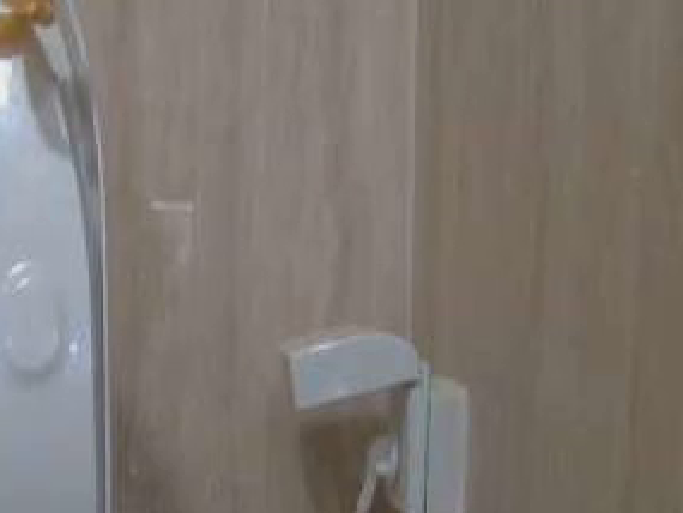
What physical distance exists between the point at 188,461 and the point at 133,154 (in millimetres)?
219

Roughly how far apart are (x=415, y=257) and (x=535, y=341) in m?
0.20

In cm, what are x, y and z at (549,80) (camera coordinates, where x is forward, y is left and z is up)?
(59.2, -14.7, 9.4)

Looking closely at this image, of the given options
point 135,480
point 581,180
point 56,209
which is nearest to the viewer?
point 56,209

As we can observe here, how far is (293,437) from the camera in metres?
0.72

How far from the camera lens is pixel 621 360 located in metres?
0.49

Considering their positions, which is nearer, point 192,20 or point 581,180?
point 581,180

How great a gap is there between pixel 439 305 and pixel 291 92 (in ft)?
0.68

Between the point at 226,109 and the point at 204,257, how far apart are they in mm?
108

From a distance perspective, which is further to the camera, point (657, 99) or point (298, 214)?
point (298, 214)

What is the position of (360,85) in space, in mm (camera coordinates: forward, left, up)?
(774, -16, 123)

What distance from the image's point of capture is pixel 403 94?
783 millimetres

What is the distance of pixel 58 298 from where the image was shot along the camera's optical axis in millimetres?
393

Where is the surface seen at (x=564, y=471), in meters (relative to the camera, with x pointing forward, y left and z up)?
(0.543, -0.150, -0.110)

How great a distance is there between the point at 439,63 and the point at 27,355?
20.37 inches

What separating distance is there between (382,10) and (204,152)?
20.4 centimetres

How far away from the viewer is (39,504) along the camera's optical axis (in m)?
0.35

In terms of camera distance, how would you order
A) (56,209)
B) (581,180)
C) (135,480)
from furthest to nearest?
(135,480) > (581,180) > (56,209)

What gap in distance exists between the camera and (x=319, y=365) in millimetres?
659

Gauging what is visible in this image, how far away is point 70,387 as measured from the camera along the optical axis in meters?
0.37

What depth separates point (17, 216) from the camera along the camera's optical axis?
16.22 inches

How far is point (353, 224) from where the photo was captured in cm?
75.8
